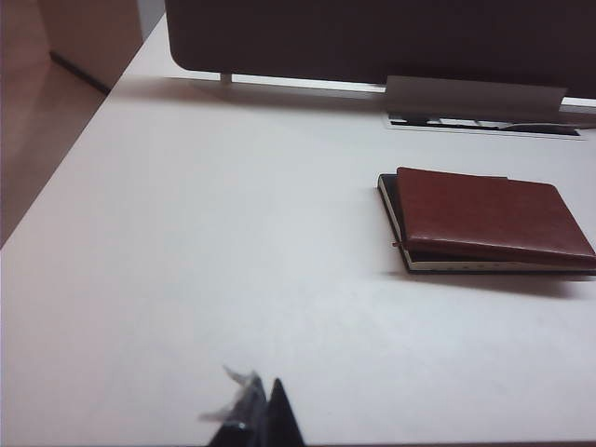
Q1. Judging by depth only, is the spot at pixel column 171, row 241 nearer to the viewer than the spot at pixel column 383, row 212?
(A) No (B) Yes
A1. B

Q2. Judging by depth only, is the spot at pixel column 339, row 95 nearer to the viewer than the spot at pixel column 368, row 233?
(A) No (B) Yes
A2. A

Q3. Judging by depth only, is the spot at pixel column 176, row 23 nearer to the viewer than the spot at pixel column 115, row 69?
(A) No (B) Yes
A3. B

Q4. What's the range from the camera to the spot at pixel column 130, row 321?
(A) 16.4 in (B) 8.5 in
A4. A

Q5. Say how far the spot at pixel column 368, row 233 is from the spot at pixel column 130, row 321.
(A) 11.7 in (B) 3.0 in (C) 5.9 in
A5. A

Q6. Judging from the image, how far is the spot at pixel column 176, row 23 from the spot at pixel column 339, row 95?
(A) 13.0 in (B) 27.6 in
A6. A

Q7. Estimate, in the real 3D scene, the distance from the spot at pixel column 115, row 69 to the spot at pixel column 383, row 212.
(A) 231.4 in (B) 141.4 in (C) 86.4 in
A7. C

